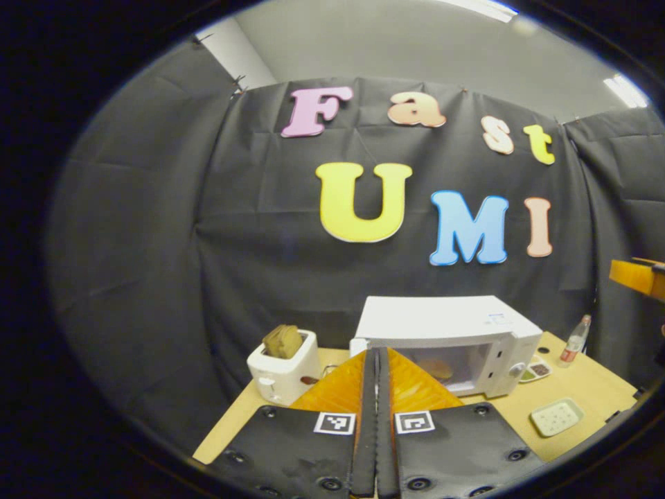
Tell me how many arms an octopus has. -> An octopus has eight arms.
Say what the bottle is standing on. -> On the wooden table.
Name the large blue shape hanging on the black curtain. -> It is the letter M.
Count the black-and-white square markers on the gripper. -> There are two square markers on the gripper.
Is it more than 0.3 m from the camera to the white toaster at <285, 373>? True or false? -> True
